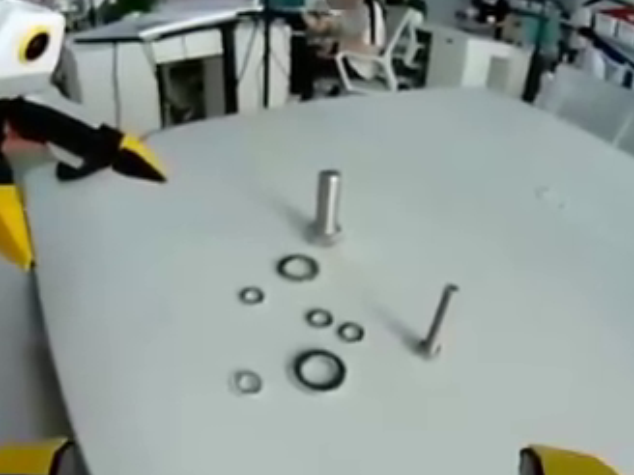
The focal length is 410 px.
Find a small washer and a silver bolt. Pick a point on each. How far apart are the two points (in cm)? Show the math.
Small washer: at (321, 371), depth ≈ 25.6 cm
Silver bolt: at (432, 342), depth ≈ 26.1 cm
Offset in the image plane ≈ 7.7 cm
Depth offset = 26.1 − 25.6 = 0.5 cm
Distance = √(offset in the image plane² + depth offset²) = √(7.7² + 0.5²) = 7.7 cm
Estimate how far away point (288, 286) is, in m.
0.32
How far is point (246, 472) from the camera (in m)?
0.20
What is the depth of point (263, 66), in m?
1.87
